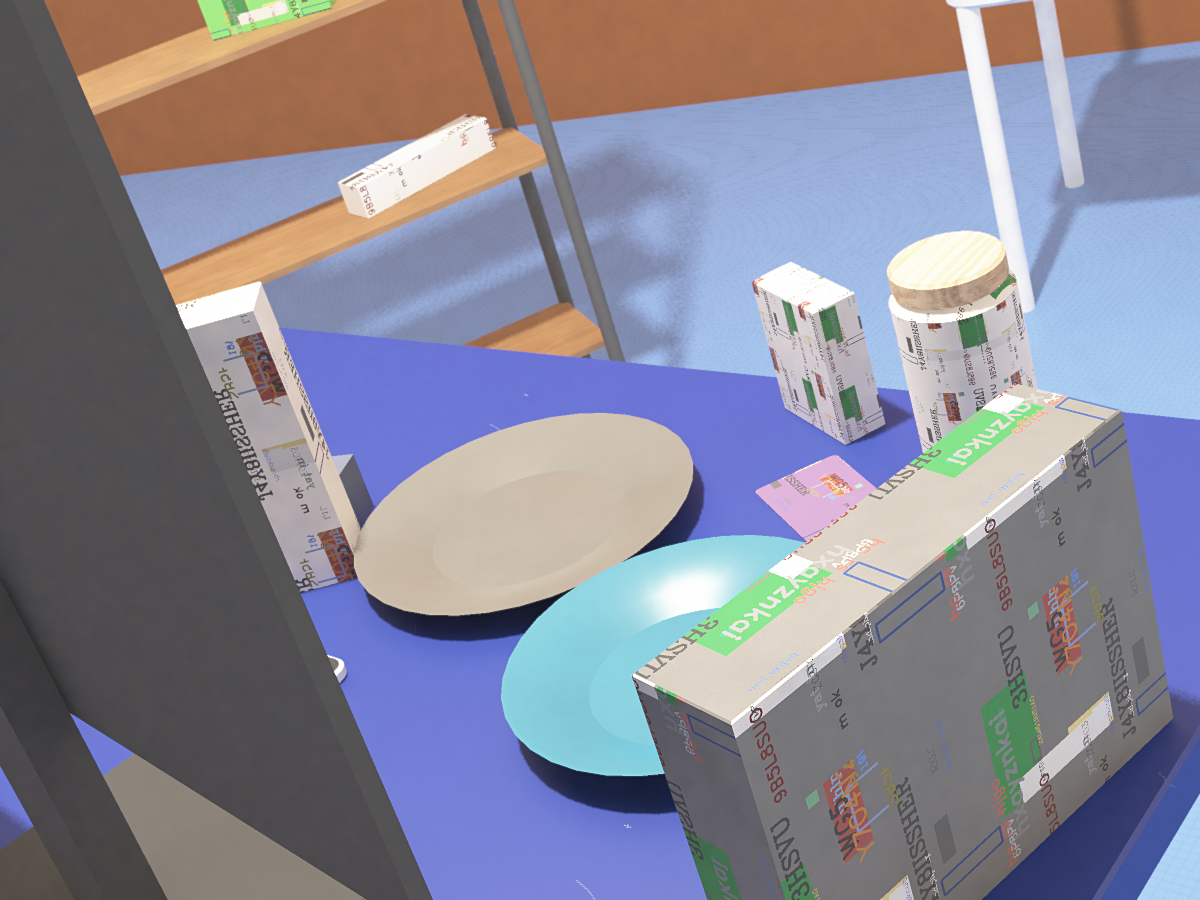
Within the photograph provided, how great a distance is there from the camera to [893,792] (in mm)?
727

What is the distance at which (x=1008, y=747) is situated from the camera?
2.517 feet

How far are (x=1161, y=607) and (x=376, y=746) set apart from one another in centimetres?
40.1

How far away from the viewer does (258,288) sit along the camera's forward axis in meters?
1.081

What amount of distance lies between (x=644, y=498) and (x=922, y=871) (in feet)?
1.313

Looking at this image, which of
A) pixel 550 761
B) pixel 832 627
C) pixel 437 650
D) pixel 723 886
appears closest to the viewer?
pixel 832 627

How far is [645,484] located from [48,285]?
22.67 inches

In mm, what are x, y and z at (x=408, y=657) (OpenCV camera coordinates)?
(-106, 115, 1054)

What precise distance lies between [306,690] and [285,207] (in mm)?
3233

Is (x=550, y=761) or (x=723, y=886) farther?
(x=550, y=761)

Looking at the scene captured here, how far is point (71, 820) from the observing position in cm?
85.6

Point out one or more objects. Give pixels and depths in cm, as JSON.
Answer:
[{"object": "plate", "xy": [523, 514], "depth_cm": 114.5}]

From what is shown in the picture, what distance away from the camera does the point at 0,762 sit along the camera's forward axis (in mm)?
883

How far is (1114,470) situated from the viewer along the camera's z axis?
0.770 metres

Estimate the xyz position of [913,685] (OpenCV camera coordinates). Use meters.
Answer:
(0.119, 0.089, 0.720)

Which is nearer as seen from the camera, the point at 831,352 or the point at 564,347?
the point at 831,352

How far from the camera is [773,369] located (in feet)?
8.573

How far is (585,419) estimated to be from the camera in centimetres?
119.9
